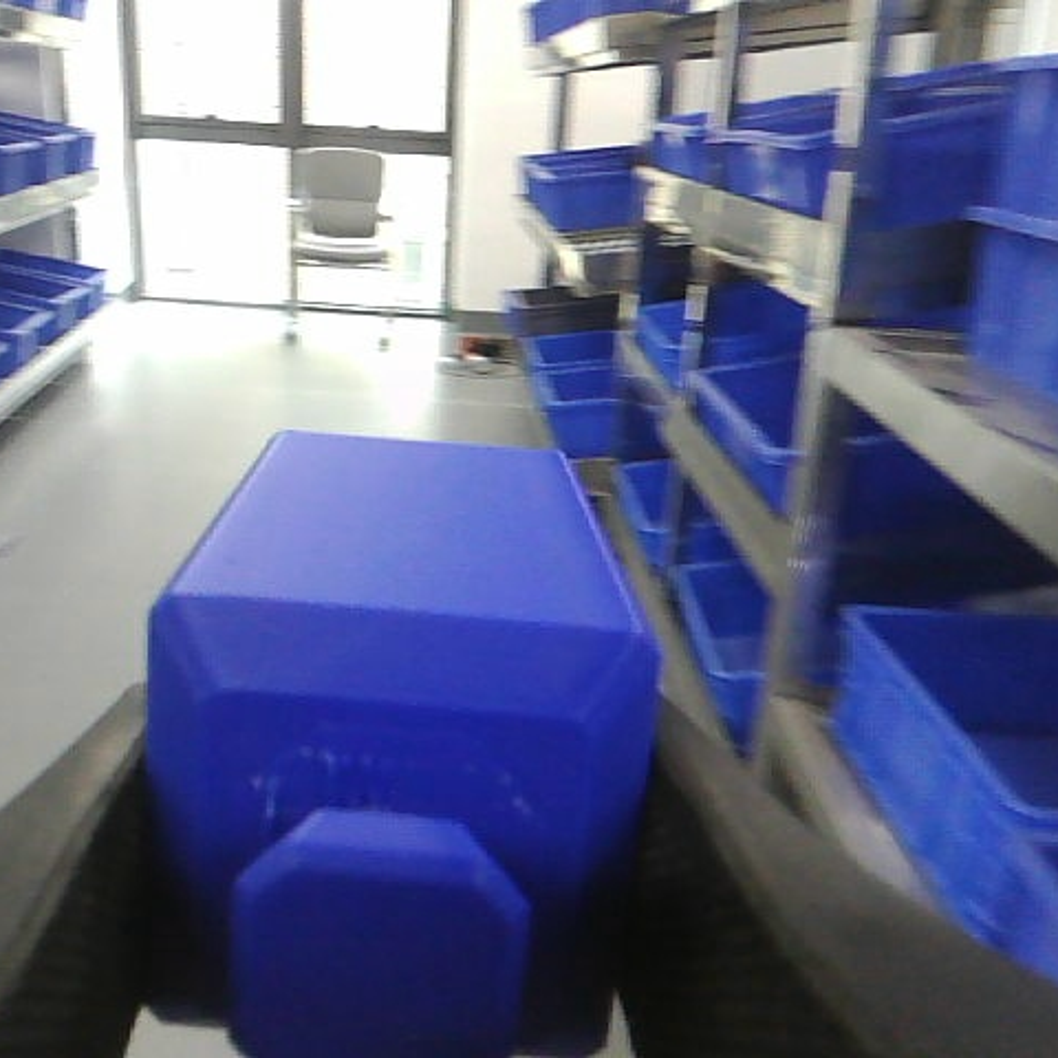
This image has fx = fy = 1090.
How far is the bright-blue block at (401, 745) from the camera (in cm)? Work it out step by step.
Actual span ≈ 4.6 cm
Edge pixels: (146, 745), (651, 745)
Apparent span = 651 − 146 = 505 px
Depth = focal length × actual span ÷ apparent span = 1090 × 4.6 ÷ 505 = 9.9 cm
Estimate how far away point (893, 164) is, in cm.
127.6
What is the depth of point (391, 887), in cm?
8.8
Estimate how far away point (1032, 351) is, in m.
1.030
